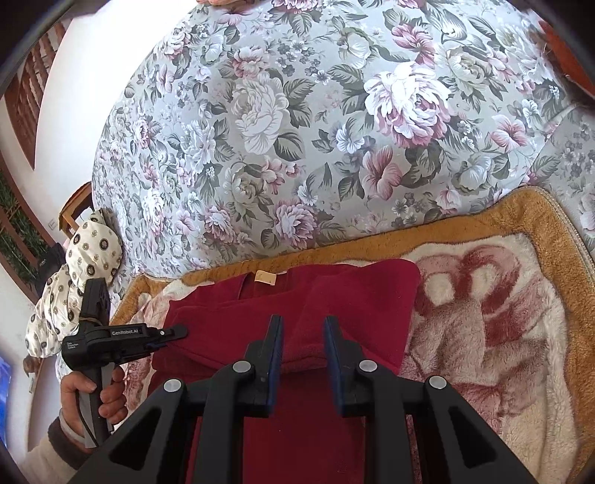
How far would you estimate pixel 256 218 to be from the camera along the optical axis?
37.9cm

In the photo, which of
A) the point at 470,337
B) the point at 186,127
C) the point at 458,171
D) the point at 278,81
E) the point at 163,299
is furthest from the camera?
the point at 163,299

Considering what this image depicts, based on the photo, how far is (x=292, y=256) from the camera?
38.5cm

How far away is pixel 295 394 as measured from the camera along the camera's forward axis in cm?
19.1

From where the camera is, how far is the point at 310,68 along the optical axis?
24.3 cm

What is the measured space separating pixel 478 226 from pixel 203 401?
1.050ft

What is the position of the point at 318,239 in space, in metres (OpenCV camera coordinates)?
(0.031, -0.040, 0.368)

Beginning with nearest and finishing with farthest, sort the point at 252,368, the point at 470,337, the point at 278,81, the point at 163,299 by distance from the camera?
the point at 252,368 → the point at 470,337 → the point at 278,81 → the point at 163,299

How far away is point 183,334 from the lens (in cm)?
27.8

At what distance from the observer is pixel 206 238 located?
0.448 meters

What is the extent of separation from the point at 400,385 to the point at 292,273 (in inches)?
10.49

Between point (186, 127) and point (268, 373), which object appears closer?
point (268, 373)

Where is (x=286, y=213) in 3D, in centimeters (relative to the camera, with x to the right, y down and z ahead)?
(-2.1, -8.0, 35.6)

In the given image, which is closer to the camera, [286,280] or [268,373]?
[268,373]

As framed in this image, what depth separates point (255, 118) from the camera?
1.019ft

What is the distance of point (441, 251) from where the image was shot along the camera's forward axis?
235mm

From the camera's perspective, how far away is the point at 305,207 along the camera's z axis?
339 mm

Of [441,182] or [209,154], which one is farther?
[209,154]

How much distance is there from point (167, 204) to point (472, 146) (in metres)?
0.597

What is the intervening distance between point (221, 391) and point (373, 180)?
0.293m

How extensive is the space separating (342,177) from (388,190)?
2.59 inches

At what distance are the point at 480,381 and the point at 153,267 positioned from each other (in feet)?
2.499

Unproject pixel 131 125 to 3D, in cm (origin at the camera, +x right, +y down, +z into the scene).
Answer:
(-41.9, -34.6, 37.7)
